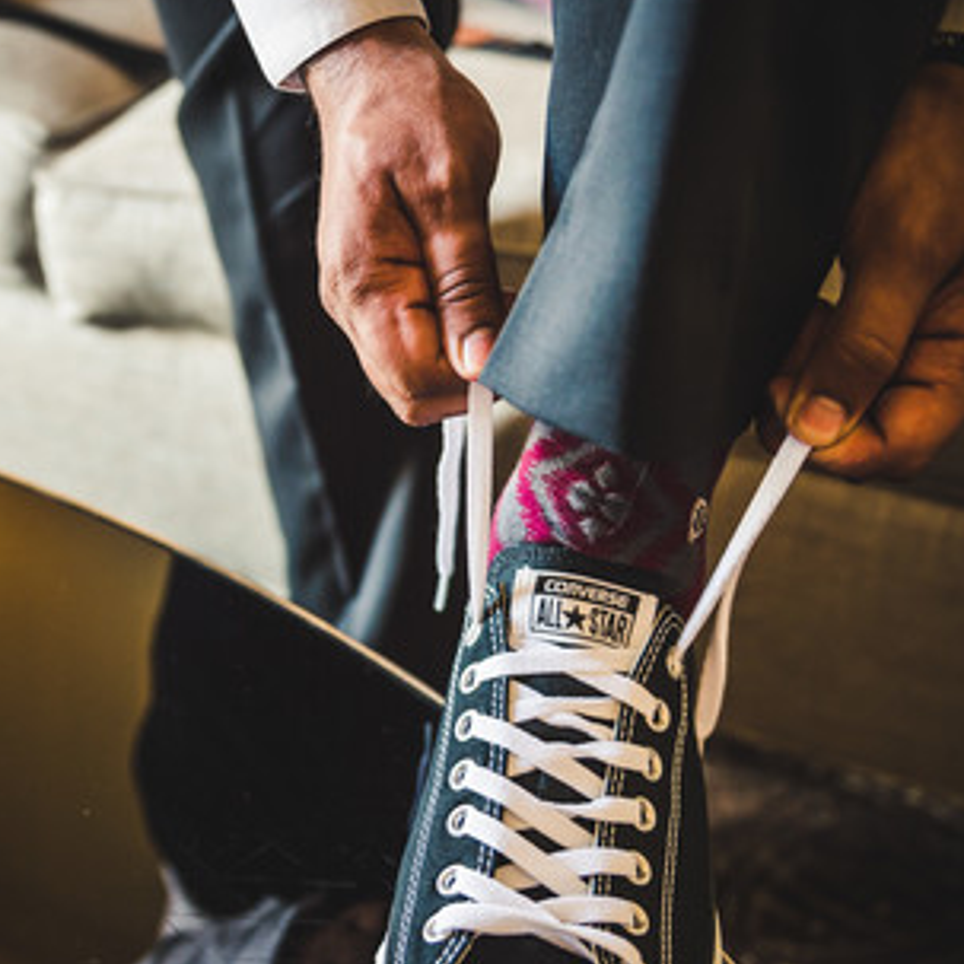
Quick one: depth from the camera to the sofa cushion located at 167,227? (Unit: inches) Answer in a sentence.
The z-distance from the camera to the sofa cushion located at 167,227 is 39 in.
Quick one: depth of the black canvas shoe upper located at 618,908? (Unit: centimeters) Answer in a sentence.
The black canvas shoe upper located at 618,908 appears at a camera distance of 53 cm.
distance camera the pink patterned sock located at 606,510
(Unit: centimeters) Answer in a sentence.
The camera is separated from the pink patterned sock located at 606,510 by 60 cm.
